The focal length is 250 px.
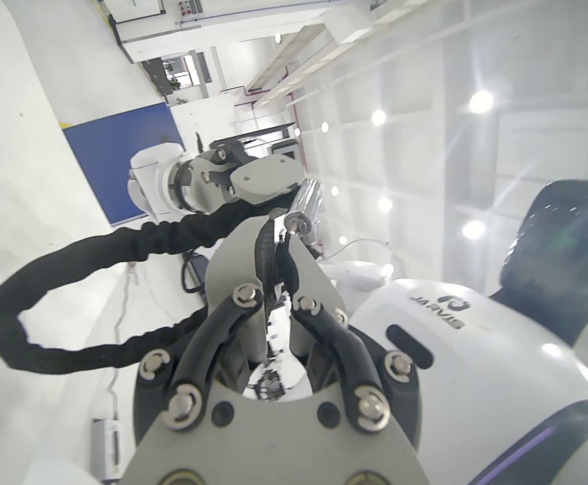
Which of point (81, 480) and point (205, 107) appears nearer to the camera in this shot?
point (81, 480)

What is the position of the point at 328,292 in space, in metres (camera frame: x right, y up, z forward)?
(0.013, -0.020, 0.100)

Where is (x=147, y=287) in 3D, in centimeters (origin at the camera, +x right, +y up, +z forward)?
(-140.5, -43.8, 228.6)

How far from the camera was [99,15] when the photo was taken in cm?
336.5

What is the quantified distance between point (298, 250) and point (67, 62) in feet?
10.48

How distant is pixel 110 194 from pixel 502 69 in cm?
549.7

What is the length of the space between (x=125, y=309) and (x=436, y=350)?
204.3cm

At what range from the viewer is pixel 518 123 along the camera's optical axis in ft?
12.55

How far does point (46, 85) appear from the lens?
151.6 cm

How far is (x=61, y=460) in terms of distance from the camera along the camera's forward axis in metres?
0.47

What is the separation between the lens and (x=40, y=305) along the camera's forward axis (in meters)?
0.29

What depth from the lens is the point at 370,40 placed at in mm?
4918

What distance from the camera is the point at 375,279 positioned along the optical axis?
20.04 inches

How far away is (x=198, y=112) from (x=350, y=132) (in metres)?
3.88

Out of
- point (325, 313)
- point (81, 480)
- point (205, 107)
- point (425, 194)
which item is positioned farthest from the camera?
point (205, 107)

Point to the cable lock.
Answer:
(301, 211)

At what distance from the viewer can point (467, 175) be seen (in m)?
4.74

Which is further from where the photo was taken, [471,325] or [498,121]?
[498,121]
